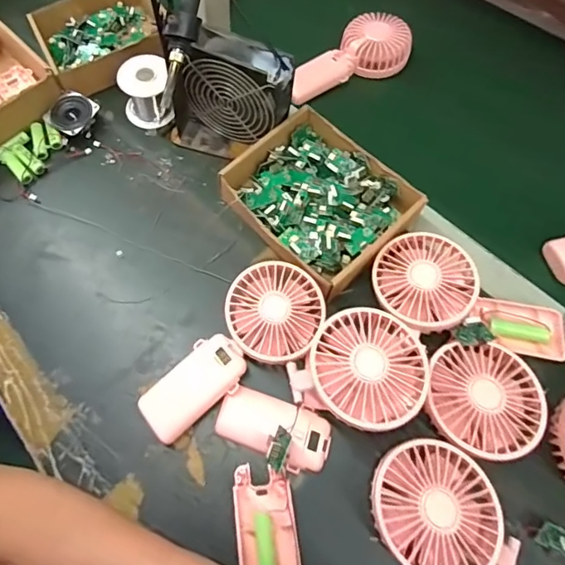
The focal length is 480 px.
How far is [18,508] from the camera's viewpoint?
0.341 m

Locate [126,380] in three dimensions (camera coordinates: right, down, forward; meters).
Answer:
(-0.148, 0.084, 0.457)

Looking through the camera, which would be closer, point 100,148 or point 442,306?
point 442,306

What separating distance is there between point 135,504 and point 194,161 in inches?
13.23

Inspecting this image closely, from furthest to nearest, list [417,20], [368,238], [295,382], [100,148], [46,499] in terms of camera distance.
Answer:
[417,20]
[100,148]
[368,238]
[295,382]
[46,499]

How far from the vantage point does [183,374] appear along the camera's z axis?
0.436 m

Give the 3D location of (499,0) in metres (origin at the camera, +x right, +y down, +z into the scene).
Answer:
(0.311, -0.410, 0.650)

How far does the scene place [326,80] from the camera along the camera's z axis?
0.567 metres

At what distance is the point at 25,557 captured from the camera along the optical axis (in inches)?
13.42

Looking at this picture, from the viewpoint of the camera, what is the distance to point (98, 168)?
51.9cm

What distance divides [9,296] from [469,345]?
434 mm

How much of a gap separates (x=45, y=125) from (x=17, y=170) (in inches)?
2.54

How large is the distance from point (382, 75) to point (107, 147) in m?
0.359

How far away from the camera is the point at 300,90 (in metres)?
0.563

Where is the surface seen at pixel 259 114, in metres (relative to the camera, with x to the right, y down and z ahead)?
(-0.026, -0.184, 0.485)

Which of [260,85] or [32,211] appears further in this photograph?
[32,211]

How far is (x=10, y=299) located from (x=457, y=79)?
0.643 meters

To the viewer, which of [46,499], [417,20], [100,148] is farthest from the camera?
[417,20]

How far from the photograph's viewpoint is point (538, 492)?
0.455 metres

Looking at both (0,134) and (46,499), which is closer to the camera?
(46,499)

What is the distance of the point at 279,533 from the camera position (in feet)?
1.390

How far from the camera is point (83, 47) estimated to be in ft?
1.823

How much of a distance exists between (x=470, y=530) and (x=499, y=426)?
0.078 m
